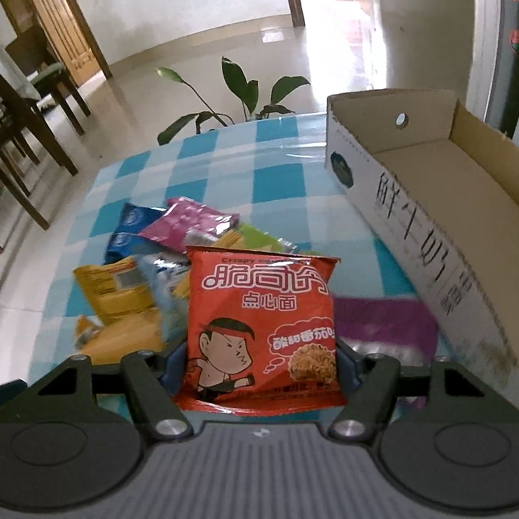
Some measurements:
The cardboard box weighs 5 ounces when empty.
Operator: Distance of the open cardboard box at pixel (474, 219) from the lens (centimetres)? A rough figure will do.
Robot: 24
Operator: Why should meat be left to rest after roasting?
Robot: Resting helps the meat keep its juices when it is sliced.
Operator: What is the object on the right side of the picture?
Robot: It is an open cardboard box with dark writing on its side.
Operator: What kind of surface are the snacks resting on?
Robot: They are on a table covered with a blue and white checked cloth.
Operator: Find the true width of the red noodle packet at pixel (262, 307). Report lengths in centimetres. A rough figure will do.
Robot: 7
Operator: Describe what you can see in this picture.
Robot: A gripper holds a red snack packet above a checked tablecloth, with other colorful packets, an open cardboard box and a leafy plant nearby.
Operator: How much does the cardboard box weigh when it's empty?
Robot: 5 ounces.
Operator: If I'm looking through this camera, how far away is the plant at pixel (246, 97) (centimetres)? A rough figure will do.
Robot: 65
